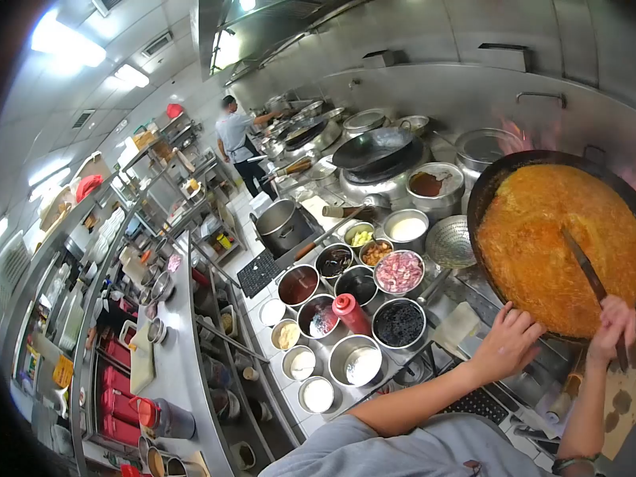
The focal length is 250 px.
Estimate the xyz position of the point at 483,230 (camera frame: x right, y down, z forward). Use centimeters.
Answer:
(42.3, -2.2, 52.7)

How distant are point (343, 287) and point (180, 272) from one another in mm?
1446

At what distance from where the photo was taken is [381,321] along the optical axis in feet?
2.28

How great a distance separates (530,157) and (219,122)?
349.5 centimetres

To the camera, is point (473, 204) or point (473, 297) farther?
point (473, 297)

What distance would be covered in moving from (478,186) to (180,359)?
60.46 inches

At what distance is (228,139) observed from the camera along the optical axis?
3.09 metres

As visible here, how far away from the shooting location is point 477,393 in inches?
39.00

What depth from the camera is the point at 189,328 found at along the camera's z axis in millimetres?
1186

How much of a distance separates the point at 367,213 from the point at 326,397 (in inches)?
34.00

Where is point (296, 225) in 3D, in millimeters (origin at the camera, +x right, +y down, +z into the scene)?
(-183, -112, 2072)

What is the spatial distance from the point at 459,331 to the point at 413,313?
0.15 meters

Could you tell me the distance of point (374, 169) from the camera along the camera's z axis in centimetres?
119.7

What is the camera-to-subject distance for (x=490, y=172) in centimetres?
61.3

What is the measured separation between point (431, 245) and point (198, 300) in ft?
5.79

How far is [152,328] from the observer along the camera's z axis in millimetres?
1241

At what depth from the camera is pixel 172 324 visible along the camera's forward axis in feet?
4.21

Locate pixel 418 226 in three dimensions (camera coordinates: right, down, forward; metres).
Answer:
(0.384, -0.048, 0.883)

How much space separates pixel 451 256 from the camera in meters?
0.80
